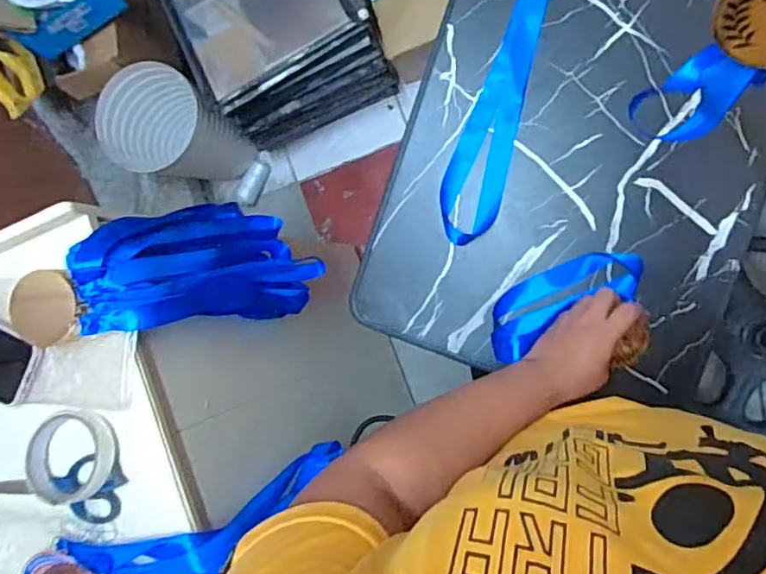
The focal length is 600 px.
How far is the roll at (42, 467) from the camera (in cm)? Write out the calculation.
Opposite edges: (70, 410), (70, 505)
Actual size ≈ 9.3 cm
Size in pixels = 505 − 410 = 95 px
Depth = focal length × actual size / size in pixels = 600 × 9.3 / 95 = 58.7 cm
